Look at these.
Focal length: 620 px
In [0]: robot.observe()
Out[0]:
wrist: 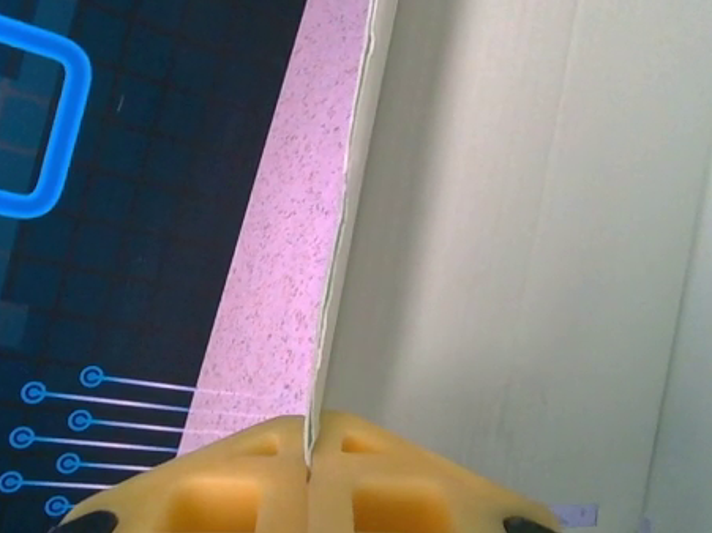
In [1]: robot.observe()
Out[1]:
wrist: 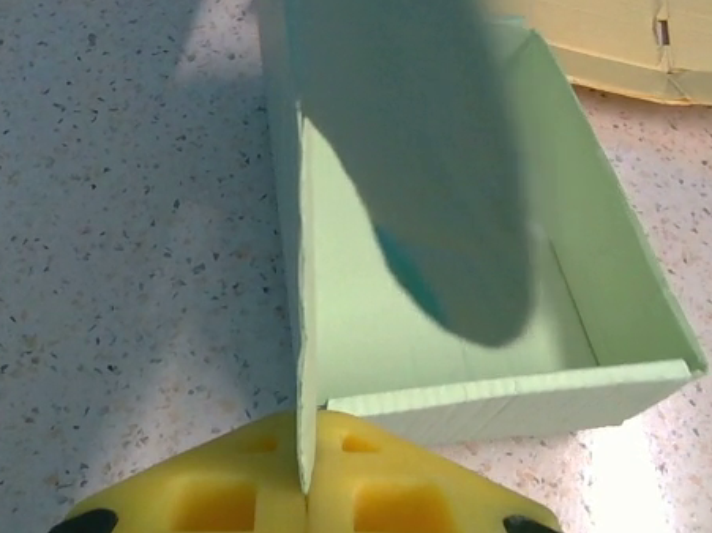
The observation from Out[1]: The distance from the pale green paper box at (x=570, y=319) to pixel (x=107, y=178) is 175mm.
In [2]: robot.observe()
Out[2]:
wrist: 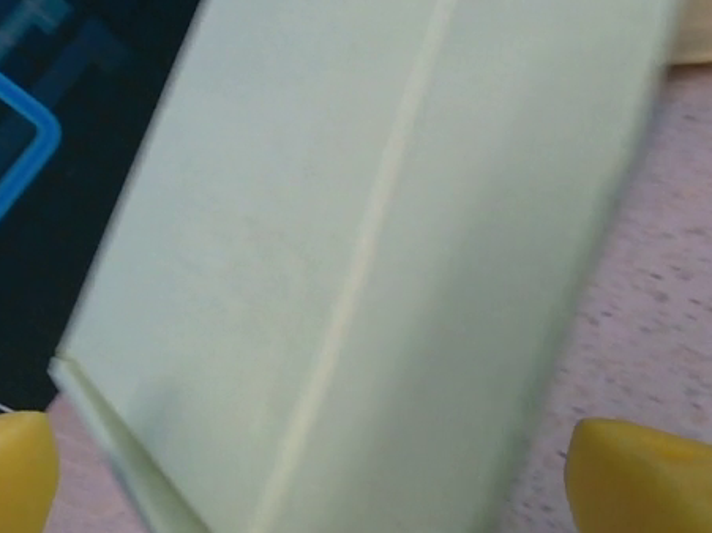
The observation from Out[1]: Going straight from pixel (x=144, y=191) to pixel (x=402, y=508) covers 183mm.
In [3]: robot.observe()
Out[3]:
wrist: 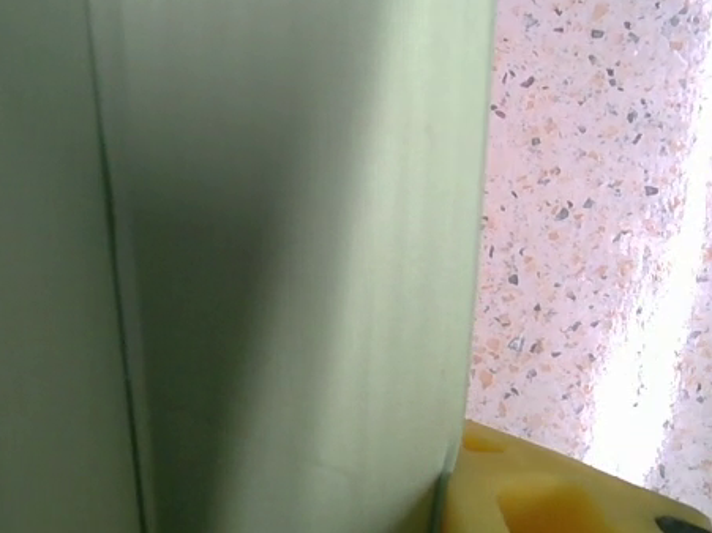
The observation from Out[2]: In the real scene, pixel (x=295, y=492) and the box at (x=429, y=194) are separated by 44mm, point to point.
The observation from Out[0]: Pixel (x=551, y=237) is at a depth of 144mm.
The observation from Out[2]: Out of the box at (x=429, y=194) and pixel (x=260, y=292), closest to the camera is the box at (x=429, y=194).
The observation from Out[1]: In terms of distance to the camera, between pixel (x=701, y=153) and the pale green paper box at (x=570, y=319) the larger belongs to pixel (x=701, y=153).
